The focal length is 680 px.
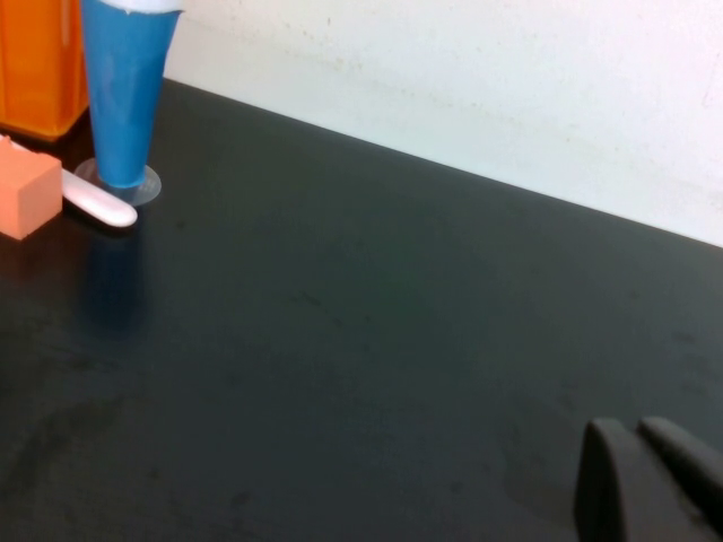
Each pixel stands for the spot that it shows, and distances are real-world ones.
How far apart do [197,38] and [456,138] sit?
0.23m

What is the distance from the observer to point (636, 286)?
1.785ft

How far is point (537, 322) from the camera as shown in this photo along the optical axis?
18.72 inches

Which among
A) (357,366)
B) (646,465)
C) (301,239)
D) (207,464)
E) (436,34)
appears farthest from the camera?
(436,34)

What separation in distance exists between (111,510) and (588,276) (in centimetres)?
38.4

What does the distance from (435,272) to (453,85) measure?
0.17 metres

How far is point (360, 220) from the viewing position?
1.648 feet

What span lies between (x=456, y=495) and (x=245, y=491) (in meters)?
0.11

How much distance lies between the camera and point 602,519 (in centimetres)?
10.3

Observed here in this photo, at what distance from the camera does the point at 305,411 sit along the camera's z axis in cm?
36.5

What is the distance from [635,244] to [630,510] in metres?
0.55

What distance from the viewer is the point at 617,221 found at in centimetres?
60.9

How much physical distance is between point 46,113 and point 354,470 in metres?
0.31

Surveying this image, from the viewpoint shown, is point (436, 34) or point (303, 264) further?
point (436, 34)

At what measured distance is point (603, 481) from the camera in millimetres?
103

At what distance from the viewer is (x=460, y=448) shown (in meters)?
0.38

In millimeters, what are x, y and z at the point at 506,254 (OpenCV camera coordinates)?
(113, -24, 524)

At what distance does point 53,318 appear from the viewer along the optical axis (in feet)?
1.19

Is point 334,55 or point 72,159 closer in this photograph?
point 72,159

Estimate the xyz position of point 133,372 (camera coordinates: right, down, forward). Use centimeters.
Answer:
(-11.6, 4.4, 35.3)

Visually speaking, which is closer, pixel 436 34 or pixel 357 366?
pixel 357 366

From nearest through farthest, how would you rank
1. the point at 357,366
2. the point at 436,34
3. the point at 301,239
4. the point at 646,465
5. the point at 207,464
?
the point at 646,465, the point at 207,464, the point at 357,366, the point at 301,239, the point at 436,34

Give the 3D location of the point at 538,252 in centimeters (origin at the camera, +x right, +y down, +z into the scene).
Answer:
(14.0, -2.6, 53.9)
